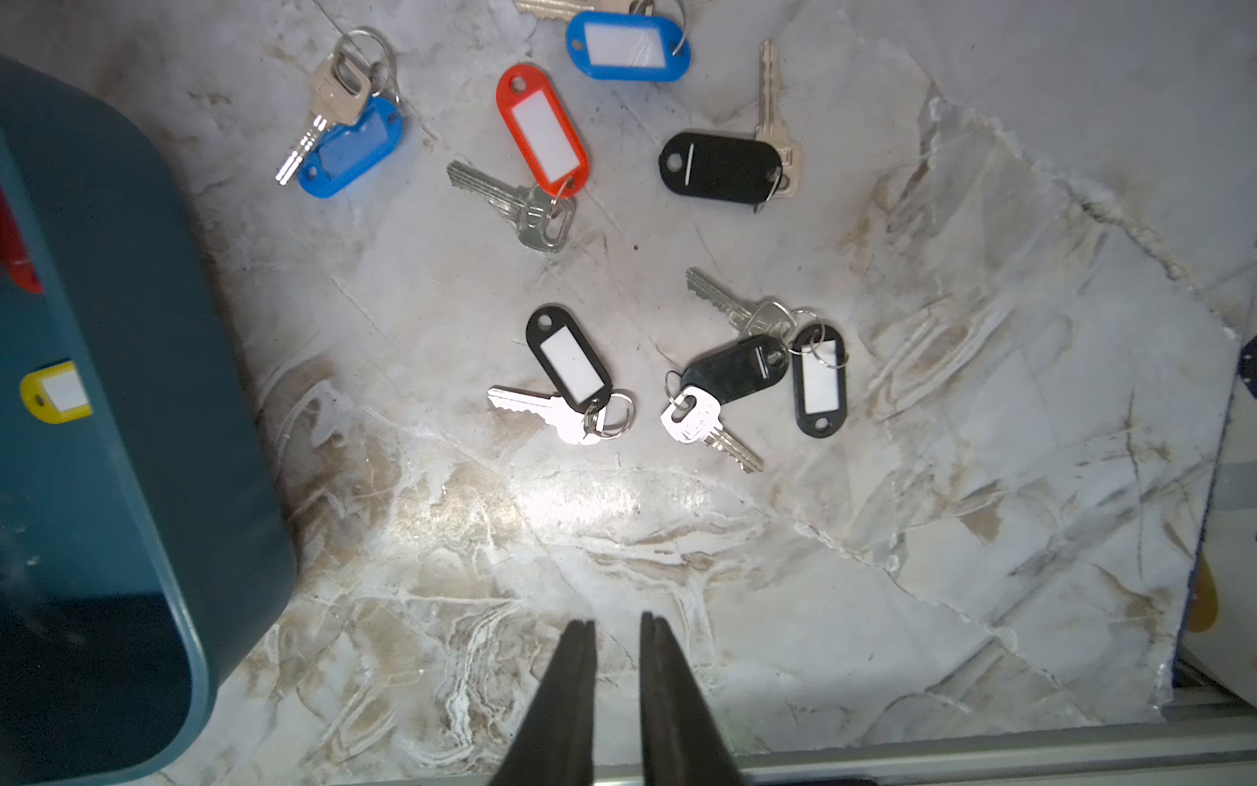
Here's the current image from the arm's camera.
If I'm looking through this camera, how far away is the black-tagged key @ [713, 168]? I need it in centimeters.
Approximately 17.5 centimeters
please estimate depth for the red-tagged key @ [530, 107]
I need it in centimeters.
Approximately 17.1 centimeters
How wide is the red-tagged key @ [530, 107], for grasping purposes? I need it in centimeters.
Approximately 2.2 centimeters
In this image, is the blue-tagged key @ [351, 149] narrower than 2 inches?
Yes
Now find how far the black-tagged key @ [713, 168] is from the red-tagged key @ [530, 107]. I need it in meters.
Approximately 0.075 meters
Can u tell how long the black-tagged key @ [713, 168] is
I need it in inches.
Approximately 1.9 inches
